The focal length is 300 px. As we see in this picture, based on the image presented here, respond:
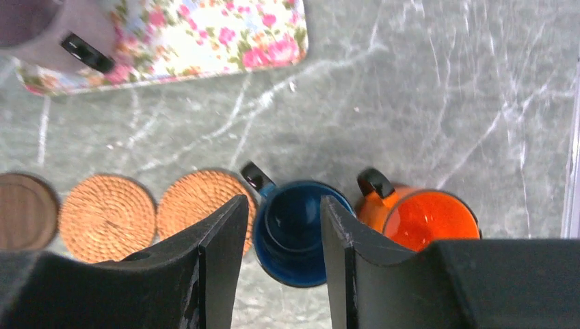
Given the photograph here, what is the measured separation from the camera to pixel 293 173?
1.087 ft

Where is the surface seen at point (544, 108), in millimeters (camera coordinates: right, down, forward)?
(299, -65, 353)

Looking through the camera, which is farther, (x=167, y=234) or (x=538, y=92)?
(x=538, y=92)

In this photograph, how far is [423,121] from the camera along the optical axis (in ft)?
1.122

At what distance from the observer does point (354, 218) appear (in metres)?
0.106

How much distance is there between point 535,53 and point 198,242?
0.441m

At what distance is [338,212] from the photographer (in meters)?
0.112

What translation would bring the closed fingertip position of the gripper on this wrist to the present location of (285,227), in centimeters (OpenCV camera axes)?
(-0.5, 5.1, 17.4)

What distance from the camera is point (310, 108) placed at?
0.333m

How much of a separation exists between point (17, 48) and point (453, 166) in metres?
0.427

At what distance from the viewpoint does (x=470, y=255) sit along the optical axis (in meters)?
0.033

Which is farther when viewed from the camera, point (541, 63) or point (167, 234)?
point (541, 63)

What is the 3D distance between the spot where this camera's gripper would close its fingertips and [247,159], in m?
0.186

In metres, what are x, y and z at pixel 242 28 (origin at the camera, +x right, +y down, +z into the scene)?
(-0.058, -0.147, 0.324)

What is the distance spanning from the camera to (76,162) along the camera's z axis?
1.034ft

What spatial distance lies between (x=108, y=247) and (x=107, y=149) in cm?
10.5

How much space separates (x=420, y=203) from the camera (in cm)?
29.6

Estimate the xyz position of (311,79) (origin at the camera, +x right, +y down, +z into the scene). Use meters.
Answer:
(0.018, -0.093, 0.333)

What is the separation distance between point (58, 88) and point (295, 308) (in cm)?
34.8

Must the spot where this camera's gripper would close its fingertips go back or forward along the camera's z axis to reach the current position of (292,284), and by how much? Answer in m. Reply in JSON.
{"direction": "forward", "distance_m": 0.093}

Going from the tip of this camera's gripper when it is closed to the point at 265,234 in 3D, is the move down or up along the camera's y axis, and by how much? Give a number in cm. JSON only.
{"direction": "down", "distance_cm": 5.5}

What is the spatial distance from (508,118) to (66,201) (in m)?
0.507

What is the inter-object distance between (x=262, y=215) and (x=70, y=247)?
22.5 cm

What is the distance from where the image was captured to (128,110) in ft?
1.047
